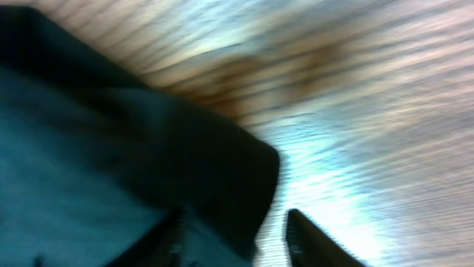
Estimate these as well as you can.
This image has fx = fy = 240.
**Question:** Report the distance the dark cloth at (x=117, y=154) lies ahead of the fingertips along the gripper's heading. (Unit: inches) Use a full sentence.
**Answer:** Depth-wise, along the approach, the dark cloth at (x=117, y=154) lies in front of the fingers by 1.8 in.

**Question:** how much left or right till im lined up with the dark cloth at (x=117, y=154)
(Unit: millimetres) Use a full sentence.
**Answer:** The lateral shift required before the jaws line up with the dark cloth at (x=117, y=154) is 67 mm to the left.

